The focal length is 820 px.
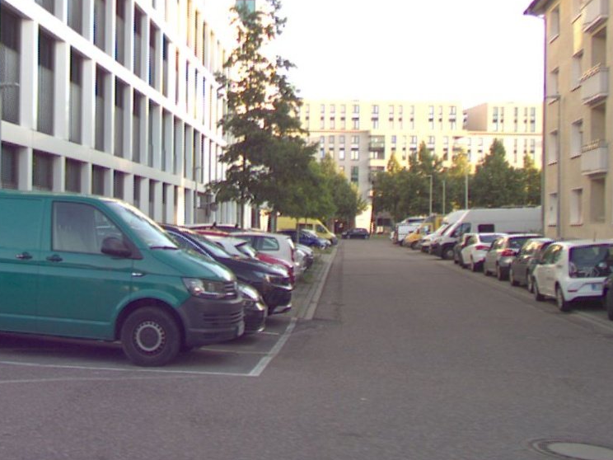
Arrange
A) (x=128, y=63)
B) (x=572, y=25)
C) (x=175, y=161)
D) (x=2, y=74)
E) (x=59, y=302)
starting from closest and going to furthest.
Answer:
(x=59, y=302), (x=2, y=74), (x=128, y=63), (x=572, y=25), (x=175, y=161)

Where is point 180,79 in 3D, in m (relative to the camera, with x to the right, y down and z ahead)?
(-6.58, -7.68, 42.65)

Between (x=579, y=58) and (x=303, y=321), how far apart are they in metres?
26.0

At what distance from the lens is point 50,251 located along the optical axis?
9069 mm

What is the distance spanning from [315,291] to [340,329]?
837 cm

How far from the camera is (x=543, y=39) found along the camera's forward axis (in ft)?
139

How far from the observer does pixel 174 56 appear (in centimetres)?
4021

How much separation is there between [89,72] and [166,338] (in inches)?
766

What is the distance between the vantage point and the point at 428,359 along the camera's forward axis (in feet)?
35.5

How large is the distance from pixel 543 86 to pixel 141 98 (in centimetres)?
1951

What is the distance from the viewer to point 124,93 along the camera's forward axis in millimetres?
31672

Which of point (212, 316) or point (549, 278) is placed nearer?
point (212, 316)

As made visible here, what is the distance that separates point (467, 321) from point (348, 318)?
6.96ft

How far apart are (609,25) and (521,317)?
18.6 meters

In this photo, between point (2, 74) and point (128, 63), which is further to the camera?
point (128, 63)

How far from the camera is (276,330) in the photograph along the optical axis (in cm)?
1390

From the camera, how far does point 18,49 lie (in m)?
20.9

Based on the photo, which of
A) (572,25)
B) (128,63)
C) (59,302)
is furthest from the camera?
(572,25)

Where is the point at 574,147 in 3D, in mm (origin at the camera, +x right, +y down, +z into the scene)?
(10804, -3366, 37719)

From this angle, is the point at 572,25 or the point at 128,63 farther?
the point at 572,25

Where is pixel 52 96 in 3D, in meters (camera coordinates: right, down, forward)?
(-7.51, -3.88, 23.54)

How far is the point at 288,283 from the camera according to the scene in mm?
14716

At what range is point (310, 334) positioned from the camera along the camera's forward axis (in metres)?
13.6
